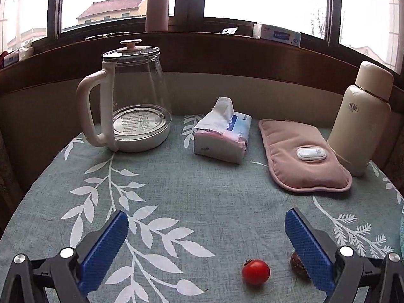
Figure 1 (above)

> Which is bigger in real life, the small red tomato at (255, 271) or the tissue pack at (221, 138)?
The tissue pack.
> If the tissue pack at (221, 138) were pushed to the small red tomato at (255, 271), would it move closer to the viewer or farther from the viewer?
Closer.
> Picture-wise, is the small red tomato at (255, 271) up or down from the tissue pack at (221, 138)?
Down.
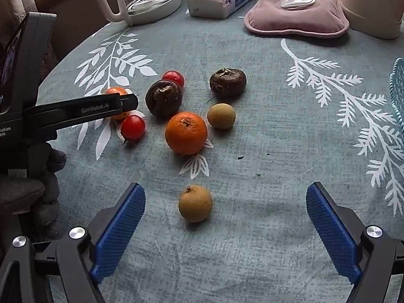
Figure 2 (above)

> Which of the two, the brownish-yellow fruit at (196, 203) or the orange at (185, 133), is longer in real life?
The orange.
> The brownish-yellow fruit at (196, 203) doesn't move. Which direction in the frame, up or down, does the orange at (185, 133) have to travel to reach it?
Down.
